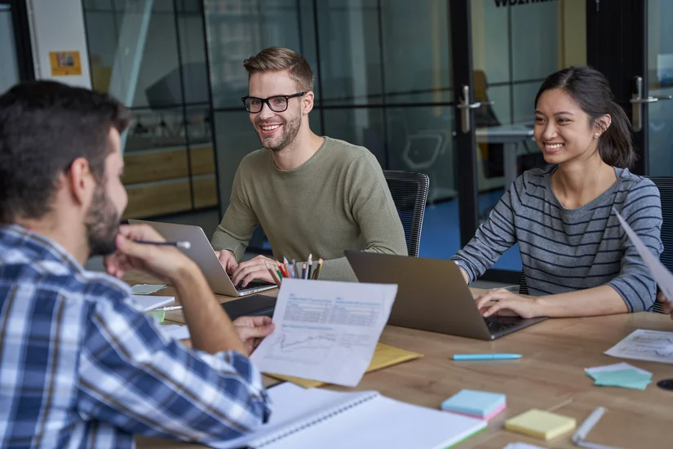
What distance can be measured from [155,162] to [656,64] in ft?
13.8

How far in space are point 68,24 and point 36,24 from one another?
0.28m

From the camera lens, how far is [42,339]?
94cm

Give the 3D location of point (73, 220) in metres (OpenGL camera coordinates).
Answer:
(-0.35, 0.01, -1.06)

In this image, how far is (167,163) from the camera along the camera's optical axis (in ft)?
21.6

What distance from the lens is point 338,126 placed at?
16.3 feet

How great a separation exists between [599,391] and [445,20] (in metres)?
3.30

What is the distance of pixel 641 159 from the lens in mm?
3695

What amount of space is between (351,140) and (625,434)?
13.1ft

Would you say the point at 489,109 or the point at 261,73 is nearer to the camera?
the point at 261,73

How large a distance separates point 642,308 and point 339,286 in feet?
2.32

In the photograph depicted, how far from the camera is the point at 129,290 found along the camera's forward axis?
1.08m

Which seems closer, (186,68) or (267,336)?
(267,336)

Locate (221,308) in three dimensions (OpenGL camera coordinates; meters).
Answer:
(-0.19, -0.14, -1.34)

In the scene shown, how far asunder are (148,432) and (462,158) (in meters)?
3.50

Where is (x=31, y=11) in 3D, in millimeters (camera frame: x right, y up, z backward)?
(-2253, 1569, -5824)

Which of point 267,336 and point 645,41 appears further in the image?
point 645,41

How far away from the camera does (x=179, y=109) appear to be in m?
6.28

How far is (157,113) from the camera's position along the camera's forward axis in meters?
6.41

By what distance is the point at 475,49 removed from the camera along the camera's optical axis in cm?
420

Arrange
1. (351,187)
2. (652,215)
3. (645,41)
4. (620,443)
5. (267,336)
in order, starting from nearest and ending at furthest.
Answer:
(620,443)
(267,336)
(652,215)
(351,187)
(645,41)

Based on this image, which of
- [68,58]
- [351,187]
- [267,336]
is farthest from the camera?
[68,58]

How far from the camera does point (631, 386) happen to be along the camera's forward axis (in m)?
1.25
